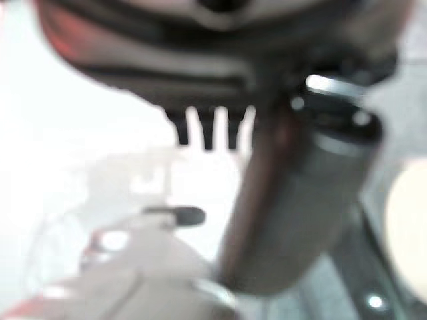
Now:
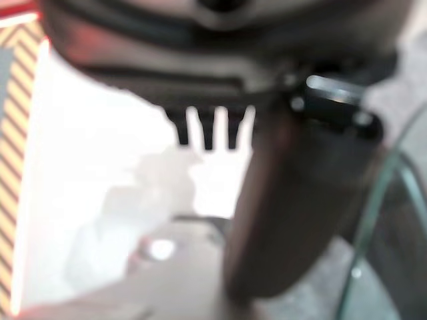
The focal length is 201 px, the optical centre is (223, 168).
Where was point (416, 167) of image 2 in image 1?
hidden
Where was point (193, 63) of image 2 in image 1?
on the gripper
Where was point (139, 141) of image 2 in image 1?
[98, 133]
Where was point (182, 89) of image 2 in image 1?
on the gripper
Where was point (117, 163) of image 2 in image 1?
[75, 156]
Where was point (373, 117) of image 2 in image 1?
on the gripper
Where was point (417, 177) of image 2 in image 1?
hidden
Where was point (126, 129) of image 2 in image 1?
[83, 121]
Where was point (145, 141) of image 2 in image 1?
[104, 133]
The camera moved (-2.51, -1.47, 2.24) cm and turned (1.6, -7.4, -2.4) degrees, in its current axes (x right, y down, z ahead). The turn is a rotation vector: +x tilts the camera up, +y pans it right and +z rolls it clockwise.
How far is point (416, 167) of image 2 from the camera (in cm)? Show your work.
Match in image 1: hidden, so can't triangulate
Estimated depth ~ 22.4 cm
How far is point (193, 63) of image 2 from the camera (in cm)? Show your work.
Match in image 1: it moves with the camera, so can't triangulate
Estimated depth ~ 4.9 cm
